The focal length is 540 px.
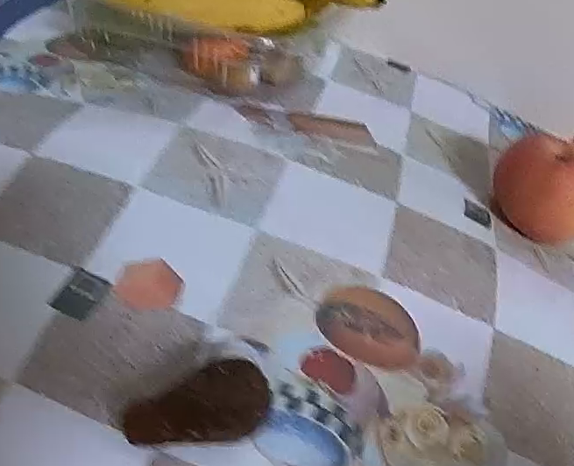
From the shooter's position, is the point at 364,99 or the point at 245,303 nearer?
the point at 245,303

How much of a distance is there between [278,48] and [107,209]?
5.88 inches

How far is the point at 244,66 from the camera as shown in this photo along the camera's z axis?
342mm

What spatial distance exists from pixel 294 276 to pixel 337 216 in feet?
0.17

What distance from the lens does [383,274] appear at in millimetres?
272

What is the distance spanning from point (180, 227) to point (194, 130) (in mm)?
80

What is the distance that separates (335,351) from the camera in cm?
23.7

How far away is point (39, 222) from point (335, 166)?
171 millimetres

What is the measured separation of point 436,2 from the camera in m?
0.40

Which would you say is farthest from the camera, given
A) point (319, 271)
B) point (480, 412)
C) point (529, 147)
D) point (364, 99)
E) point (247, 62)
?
point (364, 99)

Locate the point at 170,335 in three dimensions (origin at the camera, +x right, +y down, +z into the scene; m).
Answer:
(-0.050, 0.043, 0.223)

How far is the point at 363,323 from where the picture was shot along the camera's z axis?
0.820ft

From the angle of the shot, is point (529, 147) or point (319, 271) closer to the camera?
point (319, 271)

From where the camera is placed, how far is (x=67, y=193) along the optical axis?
264 millimetres

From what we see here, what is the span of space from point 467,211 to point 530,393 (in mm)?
122

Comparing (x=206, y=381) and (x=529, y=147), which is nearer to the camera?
(x=206, y=381)

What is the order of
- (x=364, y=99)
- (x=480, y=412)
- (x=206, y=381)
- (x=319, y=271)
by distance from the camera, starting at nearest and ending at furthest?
(x=206, y=381)
(x=480, y=412)
(x=319, y=271)
(x=364, y=99)

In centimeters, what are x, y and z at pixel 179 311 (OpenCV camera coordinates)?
(-4.7, 3.4, 23.2)

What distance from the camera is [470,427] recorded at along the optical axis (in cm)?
22.8

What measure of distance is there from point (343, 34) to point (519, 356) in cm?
30.1

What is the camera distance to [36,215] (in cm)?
25.0

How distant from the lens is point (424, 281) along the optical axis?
0.28 metres

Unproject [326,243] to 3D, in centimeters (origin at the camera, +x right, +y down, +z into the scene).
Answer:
(2.0, 0.5, 27.7)
